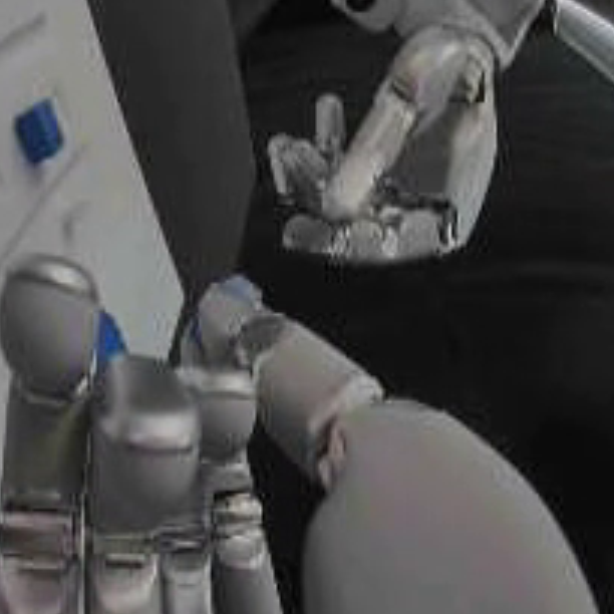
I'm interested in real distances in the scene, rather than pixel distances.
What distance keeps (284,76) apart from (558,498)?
1636 mm

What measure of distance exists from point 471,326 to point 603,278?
42.2 cm

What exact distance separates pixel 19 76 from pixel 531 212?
3.920 feet

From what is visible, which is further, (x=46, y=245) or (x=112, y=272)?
(x=112, y=272)

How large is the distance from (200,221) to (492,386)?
60.4 centimetres

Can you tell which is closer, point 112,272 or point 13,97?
point 13,97

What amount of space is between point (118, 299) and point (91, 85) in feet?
0.405

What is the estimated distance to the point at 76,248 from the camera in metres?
0.230

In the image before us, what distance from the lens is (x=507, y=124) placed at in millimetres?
1385

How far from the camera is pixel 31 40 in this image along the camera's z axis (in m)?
0.190

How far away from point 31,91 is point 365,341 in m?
0.745

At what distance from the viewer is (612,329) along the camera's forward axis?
2.670 ft

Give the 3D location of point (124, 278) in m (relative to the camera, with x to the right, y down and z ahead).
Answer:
(-0.133, -0.021, 0.287)

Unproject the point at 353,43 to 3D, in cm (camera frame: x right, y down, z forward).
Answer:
(22.8, -104.2, 190.8)

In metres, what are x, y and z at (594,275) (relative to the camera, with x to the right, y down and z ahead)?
(0.731, -0.102, 0.918)

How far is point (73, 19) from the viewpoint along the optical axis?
0.760ft

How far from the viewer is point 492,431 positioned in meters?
0.704

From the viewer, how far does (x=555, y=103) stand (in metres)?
1.498

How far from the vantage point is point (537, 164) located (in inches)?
48.31

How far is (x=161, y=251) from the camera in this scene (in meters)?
0.351
